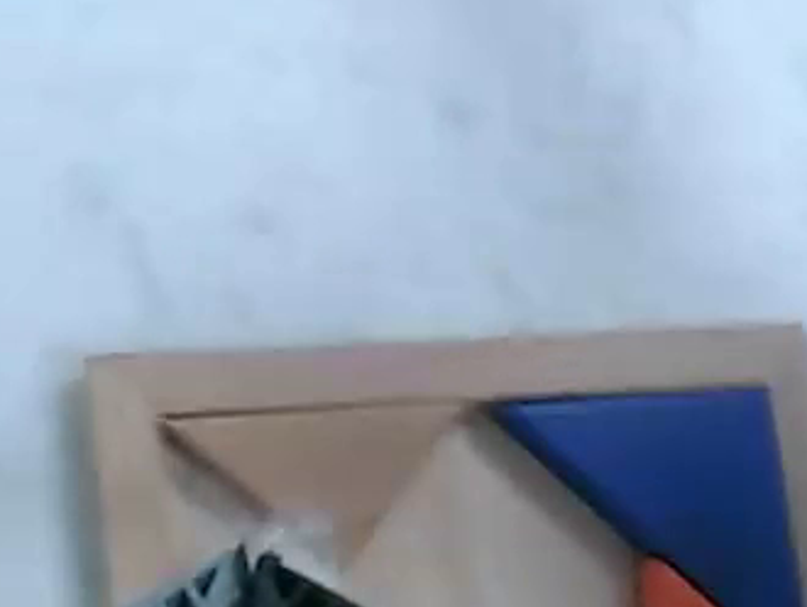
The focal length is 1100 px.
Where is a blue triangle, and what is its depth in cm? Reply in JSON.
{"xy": [668, 493], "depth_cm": 17.8}
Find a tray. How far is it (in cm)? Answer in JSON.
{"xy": [113, 468], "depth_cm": 16.3}
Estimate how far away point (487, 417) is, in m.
0.178
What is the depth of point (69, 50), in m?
0.176
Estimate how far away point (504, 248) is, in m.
0.187
